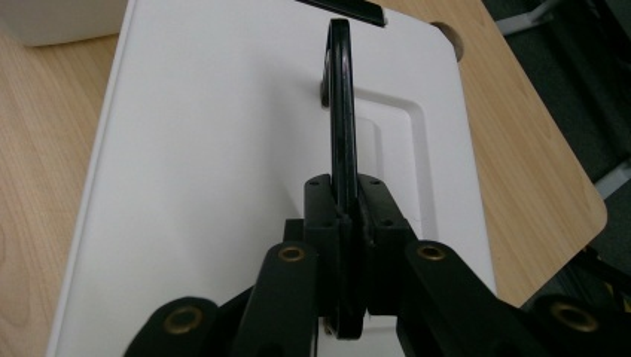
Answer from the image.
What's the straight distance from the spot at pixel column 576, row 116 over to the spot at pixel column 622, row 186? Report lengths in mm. 345 mm
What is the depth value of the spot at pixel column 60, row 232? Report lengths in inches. 7.8 in
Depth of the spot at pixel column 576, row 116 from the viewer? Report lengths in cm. 136.4 cm
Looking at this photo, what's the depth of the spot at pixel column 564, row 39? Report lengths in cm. 145.8 cm
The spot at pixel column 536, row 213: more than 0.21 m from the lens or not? yep
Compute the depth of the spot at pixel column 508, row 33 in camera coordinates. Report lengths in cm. 131.3 cm
